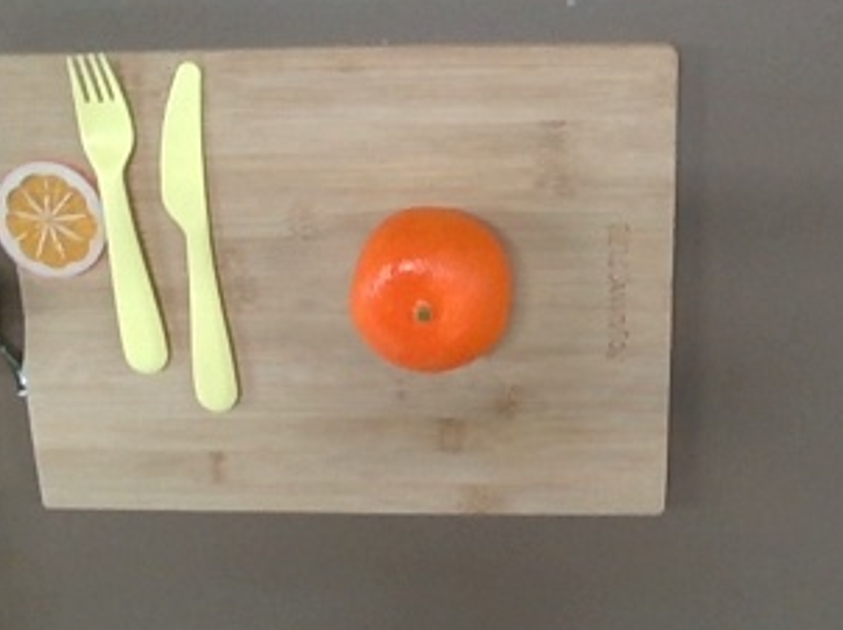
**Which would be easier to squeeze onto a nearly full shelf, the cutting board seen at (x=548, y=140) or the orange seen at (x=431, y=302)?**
The orange.

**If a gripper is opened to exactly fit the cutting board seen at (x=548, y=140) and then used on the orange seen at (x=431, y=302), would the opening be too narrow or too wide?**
Too wide.

